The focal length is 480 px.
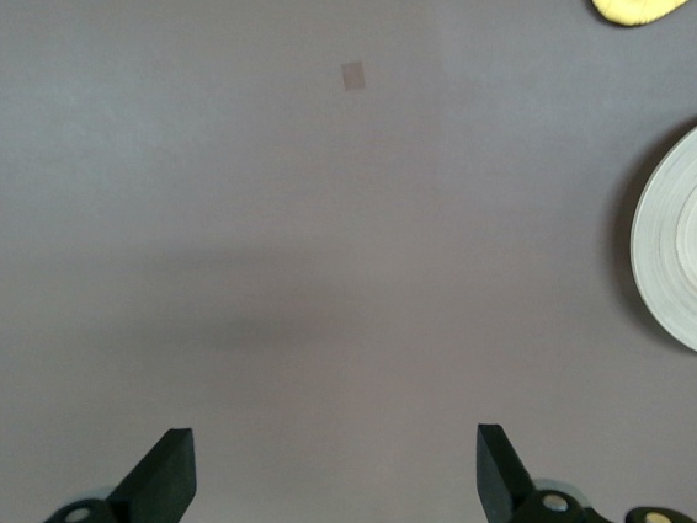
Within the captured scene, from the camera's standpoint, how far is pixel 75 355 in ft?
2.138

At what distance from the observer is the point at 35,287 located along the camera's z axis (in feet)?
2.088

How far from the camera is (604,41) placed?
504 mm

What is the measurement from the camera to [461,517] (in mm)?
644

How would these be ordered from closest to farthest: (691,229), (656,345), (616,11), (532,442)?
(616,11) < (691,229) < (656,345) < (532,442)

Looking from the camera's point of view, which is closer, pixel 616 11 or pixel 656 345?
pixel 616 11

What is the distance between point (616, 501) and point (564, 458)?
0.094 meters

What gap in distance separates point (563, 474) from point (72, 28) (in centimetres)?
82.1

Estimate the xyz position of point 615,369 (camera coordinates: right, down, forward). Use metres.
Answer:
(0.332, 0.135, 0.579)

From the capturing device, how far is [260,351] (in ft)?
2.041

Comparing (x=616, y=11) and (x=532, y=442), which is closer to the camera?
(x=616, y=11)

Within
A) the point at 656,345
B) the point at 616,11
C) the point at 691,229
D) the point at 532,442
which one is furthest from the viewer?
the point at 532,442

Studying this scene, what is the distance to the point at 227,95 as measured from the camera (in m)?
0.559

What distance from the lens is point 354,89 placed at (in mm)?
542

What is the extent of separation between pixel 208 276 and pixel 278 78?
0.256 meters

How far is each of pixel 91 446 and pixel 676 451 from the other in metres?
0.784

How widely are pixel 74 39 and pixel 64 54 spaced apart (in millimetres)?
21

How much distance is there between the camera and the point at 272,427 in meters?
0.644

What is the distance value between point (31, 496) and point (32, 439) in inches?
3.62

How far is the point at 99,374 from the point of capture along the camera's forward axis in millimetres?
654

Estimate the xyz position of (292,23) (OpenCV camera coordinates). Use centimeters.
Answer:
(-6.3, -26.8, 53.5)

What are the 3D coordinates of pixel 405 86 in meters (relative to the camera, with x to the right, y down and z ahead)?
(0.065, -0.199, 0.536)

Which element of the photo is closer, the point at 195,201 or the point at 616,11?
the point at 616,11
